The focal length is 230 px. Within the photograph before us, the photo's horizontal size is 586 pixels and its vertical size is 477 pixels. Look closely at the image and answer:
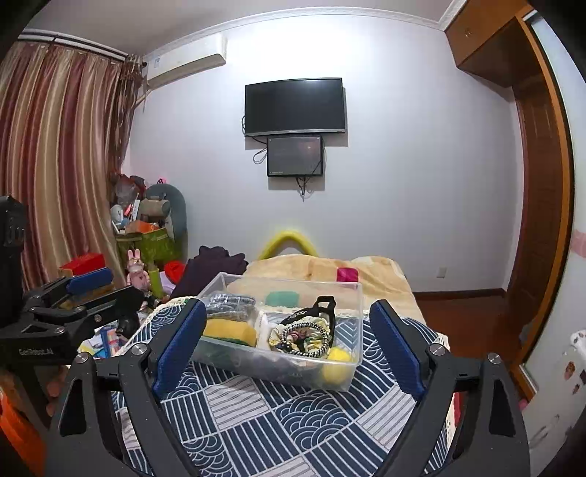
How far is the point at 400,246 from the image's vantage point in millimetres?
1570

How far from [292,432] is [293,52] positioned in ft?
6.682

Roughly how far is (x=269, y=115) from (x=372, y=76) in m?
0.847

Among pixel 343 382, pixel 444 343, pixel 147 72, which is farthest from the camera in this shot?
pixel 147 72

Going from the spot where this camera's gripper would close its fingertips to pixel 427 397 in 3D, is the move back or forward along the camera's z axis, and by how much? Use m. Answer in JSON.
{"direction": "back", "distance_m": 0.080}

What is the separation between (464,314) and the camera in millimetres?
1351

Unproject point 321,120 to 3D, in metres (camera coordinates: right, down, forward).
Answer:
(0.240, -0.845, 1.381)

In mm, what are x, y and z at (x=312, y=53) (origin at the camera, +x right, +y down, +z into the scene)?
(202, -1463, 1278)

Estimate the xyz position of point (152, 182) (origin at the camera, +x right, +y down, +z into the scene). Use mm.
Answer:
(-1259, -579, 1807)

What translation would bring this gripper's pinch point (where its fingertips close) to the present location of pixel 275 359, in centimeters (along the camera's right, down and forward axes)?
(-1.4, 9.5, 10.7)

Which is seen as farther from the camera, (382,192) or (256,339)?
(382,192)

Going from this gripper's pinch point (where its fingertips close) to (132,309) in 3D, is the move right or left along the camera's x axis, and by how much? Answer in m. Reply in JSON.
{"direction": "left", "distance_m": 0.104}

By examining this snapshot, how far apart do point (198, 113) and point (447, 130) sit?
2.004 meters

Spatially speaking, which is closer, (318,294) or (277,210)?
(318,294)

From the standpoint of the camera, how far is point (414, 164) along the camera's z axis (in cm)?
138.6

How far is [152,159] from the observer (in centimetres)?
174.9

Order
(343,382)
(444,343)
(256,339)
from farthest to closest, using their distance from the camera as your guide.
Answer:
(444,343), (256,339), (343,382)

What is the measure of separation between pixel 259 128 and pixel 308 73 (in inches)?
23.04

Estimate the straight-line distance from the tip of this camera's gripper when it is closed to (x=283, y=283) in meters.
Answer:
0.251

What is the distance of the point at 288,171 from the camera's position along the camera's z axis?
1.514 m

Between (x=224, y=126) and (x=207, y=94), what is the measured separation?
36.9 centimetres

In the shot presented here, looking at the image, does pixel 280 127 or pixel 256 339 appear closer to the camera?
pixel 256 339

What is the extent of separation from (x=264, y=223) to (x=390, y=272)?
1094 millimetres

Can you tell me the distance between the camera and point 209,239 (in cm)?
185.0

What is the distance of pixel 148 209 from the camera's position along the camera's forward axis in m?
1.653

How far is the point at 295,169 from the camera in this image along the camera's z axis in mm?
1502

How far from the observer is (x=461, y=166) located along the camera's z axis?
129.3 cm
